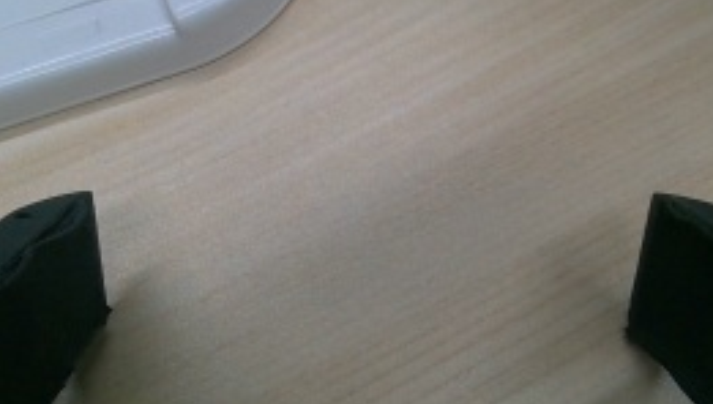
Depth reading at the surface at column 301, row 227? (Unit: centimeters) It's about 10.7 cm away.
How far off is the surface at column 561, row 394 from whoever took this picture? (Unit: centimeters) Looks like 9.7 cm.
please estimate depth for the surface at column 151, row 282
(Unit: centimeters) Roughly 10.0 cm.
